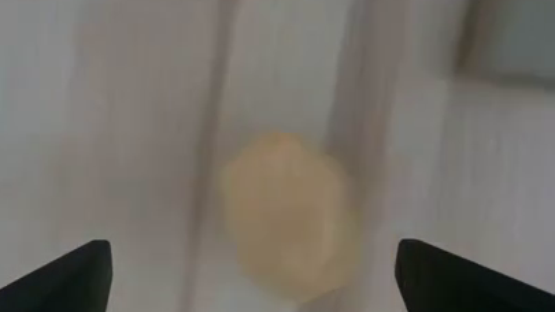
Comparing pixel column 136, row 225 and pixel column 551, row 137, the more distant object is pixel column 551, row 137.
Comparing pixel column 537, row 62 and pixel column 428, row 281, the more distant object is pixel column 537, row 62.
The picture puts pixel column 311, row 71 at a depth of 0.17 m.
